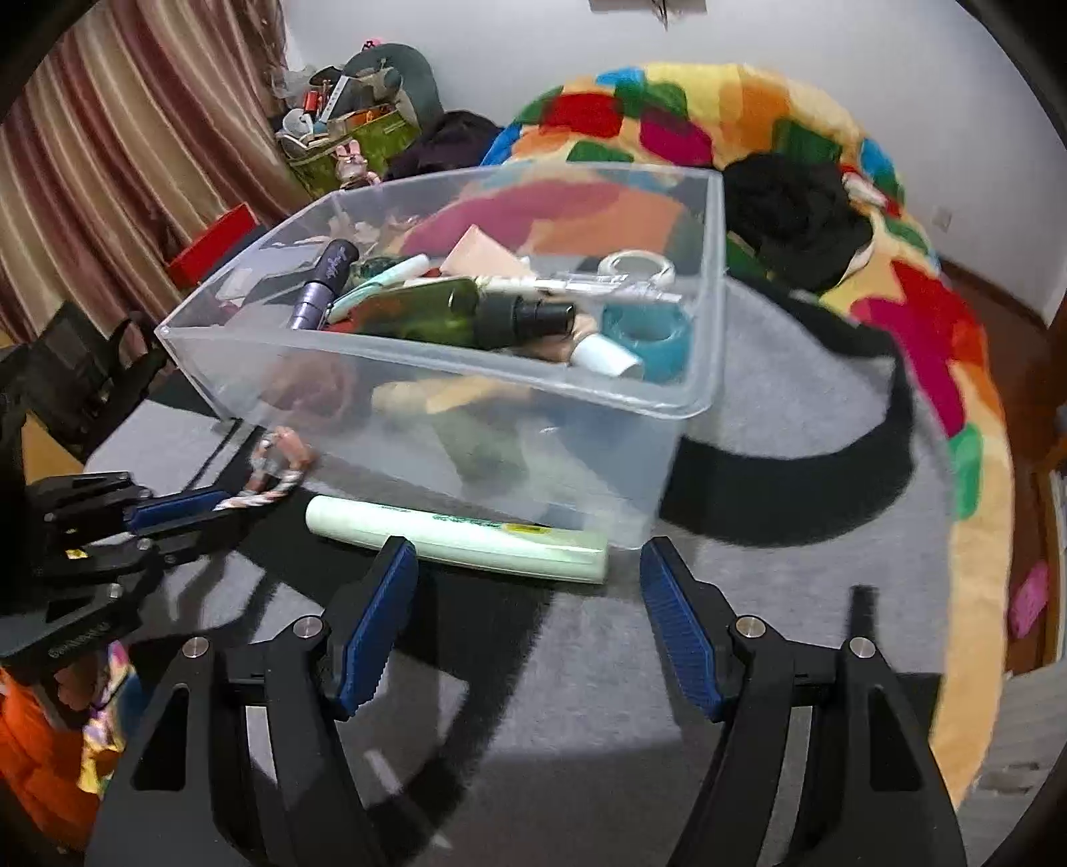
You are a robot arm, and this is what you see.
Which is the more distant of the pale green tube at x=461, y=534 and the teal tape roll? The teal tape roll.
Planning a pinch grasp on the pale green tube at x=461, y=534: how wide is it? Roughly 1.5 centimetres.
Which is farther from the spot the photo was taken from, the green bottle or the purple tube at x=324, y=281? The purple tube.
